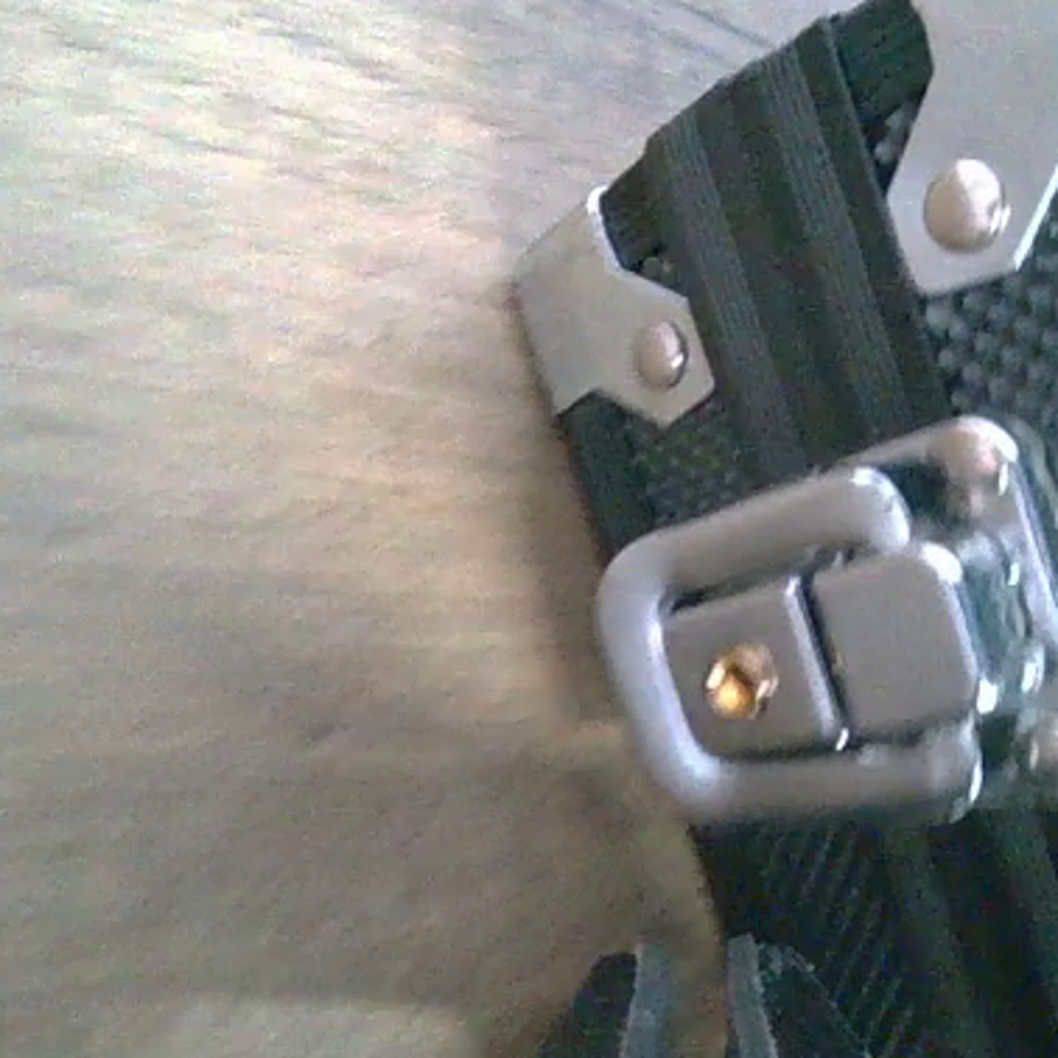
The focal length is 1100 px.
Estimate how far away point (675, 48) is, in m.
0.135
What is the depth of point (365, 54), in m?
0.102
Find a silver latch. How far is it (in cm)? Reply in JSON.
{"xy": [869, 636], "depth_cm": 7.8}
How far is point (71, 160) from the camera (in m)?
0.081
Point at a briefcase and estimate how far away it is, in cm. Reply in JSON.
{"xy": [1056, 370], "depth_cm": 7.9}
